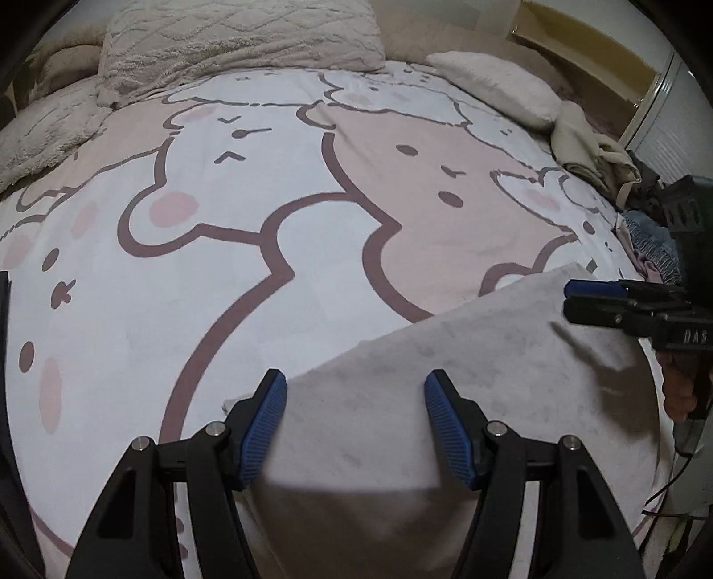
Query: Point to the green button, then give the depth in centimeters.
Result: not in frame
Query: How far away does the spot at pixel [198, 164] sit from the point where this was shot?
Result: roughly 19.2 cm
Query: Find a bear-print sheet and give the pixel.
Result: [267, 267]
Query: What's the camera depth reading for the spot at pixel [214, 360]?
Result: roughly 11.8 cm
